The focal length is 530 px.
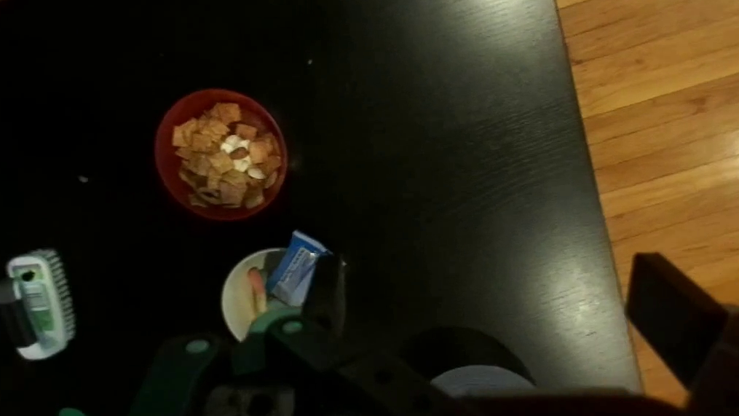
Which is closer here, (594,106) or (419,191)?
(419,191)

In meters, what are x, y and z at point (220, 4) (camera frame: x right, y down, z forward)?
(-0.139, -0.190, 0.506)

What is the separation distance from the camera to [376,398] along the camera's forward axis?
0.086 meters

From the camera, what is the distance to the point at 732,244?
51.68 inches

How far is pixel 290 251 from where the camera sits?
471 millimetres

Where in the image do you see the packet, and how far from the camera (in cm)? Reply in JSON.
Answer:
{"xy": [297, 268], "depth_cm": 48.7}

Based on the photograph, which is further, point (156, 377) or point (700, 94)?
point (700, 94)

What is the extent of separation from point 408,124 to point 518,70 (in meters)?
0.118

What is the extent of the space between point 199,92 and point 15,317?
11.46 inches

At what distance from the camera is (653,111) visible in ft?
4.087

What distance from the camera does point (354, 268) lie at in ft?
1.857

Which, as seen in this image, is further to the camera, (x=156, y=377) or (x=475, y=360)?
(x=475, y=360)

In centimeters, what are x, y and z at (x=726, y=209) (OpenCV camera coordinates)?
(88.5, 0.3, 129.2)

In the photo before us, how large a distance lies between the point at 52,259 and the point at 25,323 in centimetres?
6.6

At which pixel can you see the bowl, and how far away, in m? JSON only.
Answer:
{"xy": [236, 296], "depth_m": 0.531}

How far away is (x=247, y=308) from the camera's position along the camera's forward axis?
541mm

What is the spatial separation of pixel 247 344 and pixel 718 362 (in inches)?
3.68

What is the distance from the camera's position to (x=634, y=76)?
48.43 inches

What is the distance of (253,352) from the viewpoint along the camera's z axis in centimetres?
11.6
